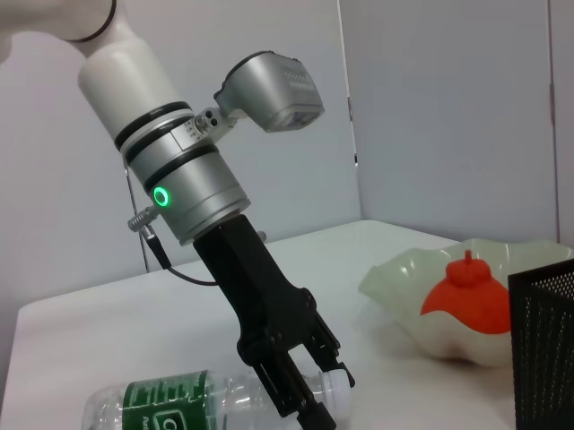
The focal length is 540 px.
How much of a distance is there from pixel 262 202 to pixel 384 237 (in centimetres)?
21.4

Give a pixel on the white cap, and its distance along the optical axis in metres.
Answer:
(335,385), 0.390 metres

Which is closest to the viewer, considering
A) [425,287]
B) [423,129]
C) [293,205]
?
[425,287]

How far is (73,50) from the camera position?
771 millimetres

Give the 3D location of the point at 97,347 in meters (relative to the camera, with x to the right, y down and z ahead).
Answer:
(-0.213, 0.143, 0.597)

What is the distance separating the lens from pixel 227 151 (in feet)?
2.908

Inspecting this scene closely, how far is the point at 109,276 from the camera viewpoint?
84.0 cm

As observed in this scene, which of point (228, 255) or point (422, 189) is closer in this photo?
point (228, 255)

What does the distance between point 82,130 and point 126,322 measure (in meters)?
0.306

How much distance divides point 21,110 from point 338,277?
492 millimetres

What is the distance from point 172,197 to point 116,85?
80 mm

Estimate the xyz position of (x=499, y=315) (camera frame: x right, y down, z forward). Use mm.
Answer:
(164, 79, 435)

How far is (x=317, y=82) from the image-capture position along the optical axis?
3.076ft

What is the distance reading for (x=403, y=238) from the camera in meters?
0.854

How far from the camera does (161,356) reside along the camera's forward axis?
549 millimetres

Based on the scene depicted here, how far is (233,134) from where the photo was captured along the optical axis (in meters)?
0.887

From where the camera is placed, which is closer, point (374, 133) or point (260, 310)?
point (260, 310)

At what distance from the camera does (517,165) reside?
67.9 cm
